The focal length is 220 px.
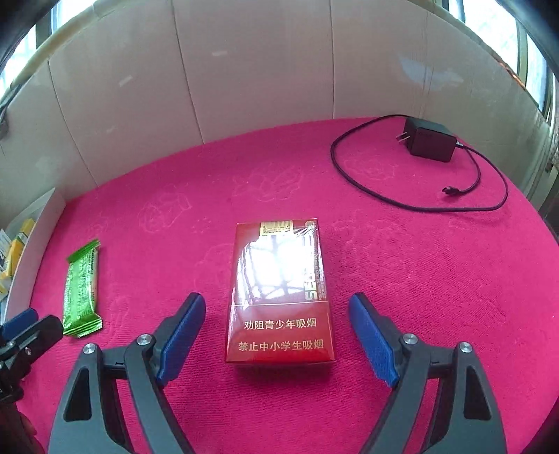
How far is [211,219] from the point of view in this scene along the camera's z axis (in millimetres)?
175

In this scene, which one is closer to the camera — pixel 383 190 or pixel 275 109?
pixel 383 190

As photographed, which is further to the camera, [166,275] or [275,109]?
[275,109]

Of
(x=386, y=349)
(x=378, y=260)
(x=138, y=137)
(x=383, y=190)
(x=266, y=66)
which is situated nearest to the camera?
(x=386, y=349)

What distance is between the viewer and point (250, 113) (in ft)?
0.849

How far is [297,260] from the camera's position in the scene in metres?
0.110

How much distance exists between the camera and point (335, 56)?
0.212 m

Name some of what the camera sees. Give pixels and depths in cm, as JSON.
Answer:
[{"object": "glossy cellophane-wrapped red pack", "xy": [280, 293], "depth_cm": 10.0}]

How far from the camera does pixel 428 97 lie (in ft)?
0.890

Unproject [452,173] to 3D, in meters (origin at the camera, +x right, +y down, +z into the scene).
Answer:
(0.215, -0.077, 0.190)

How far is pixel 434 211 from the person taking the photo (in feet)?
0.509

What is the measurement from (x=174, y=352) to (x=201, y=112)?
27.7cm

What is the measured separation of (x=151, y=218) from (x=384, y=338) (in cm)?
21.0

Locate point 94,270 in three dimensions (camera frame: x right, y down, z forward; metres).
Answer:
(-0.165, 0.030, 0.142)

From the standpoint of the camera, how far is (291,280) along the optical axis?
10.4cm

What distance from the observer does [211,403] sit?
8.7cm

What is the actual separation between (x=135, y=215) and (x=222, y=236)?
114 mm

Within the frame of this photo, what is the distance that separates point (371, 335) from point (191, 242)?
14.1 centimetres
